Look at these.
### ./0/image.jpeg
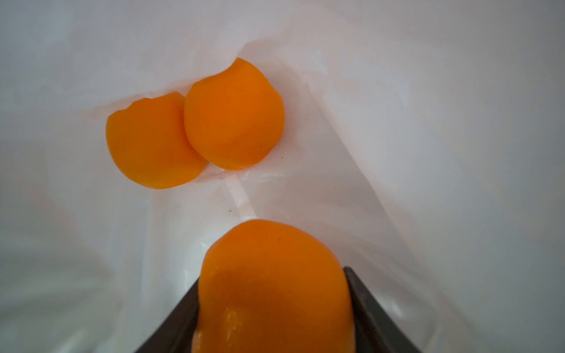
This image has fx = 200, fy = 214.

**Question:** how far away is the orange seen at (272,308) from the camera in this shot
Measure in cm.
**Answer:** Along the camera's viewing axis, the orange seen at (272,308) is 6.5 cm out.

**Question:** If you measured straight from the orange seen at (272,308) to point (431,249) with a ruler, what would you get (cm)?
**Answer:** The 3D distance between the orange seen at (272,308) and point (431,249) comes to 11.4 cm.

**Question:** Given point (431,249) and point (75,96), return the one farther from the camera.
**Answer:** Of the pair point (431,249) and point (75,96), the one farther out is point (75,96).

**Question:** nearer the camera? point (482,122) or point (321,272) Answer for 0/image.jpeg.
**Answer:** Of point (482,122) and point (321,272), the one in front from the camera's view is point (321,272).

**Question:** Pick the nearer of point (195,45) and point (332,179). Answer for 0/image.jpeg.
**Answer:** Comparing point (195,45) and point (332,179), the smaller distance from the camera belongs to point (332,179).

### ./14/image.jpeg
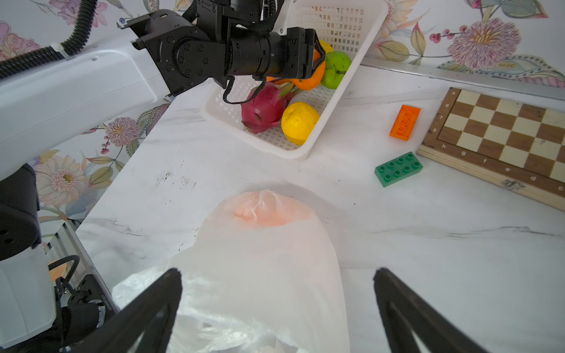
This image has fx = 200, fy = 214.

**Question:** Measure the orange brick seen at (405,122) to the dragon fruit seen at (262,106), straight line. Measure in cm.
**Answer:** Taking depth into account, the orange brick seen at (405,122) and the dragon fruit seen at (262,106) are 27.2 cm apart.

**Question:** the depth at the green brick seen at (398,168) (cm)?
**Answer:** The green brick seen at (398,168) has a depth from the camera of 33.4 cm.

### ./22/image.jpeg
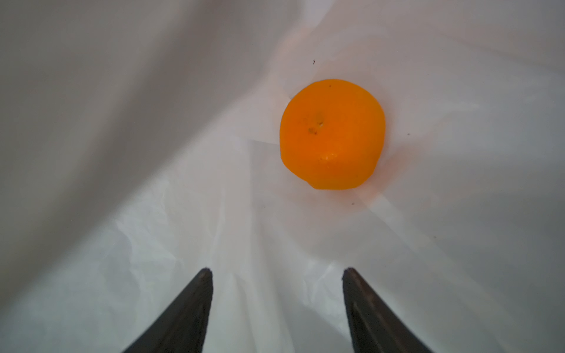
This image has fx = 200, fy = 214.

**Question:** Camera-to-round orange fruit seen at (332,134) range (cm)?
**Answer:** The round orange fruit seen at (332,134) sits 12.2 cm from the camera.

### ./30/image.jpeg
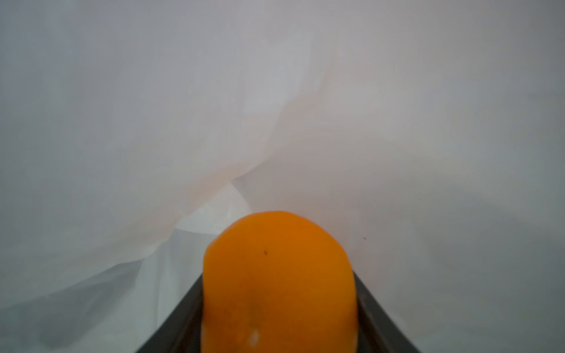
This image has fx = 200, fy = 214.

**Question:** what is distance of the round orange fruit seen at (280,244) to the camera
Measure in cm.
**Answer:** The distance between the lens and the round orange fruit seen at (280,244) is 7.5 cm.

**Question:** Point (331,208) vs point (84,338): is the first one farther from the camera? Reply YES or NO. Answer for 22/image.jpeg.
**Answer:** NO

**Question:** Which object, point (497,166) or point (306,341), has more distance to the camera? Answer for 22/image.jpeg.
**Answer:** Between point (497,166) and point (306,341), the greater distance from the camera belongs to point (306,341).

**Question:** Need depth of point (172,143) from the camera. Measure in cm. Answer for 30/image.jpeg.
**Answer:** The depth of point (172,143) is 23.1 cm.

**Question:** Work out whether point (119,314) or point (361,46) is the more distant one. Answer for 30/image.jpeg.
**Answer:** Seen from the camera, of point (119,314) and point (361,46) the further one is point (119,314).

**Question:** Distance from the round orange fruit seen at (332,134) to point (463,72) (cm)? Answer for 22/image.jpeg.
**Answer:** The estimated distance from the round orange fruit seen at (332,134) to point (463,72) is 9.3 cm.

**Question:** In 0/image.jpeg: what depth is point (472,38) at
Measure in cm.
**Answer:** Relative to the camera, point (472,38) sits at a depth of 13.2 cm.

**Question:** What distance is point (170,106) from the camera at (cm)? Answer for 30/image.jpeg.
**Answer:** Point (170,106) appears at a camera distance of 25.0 cm.

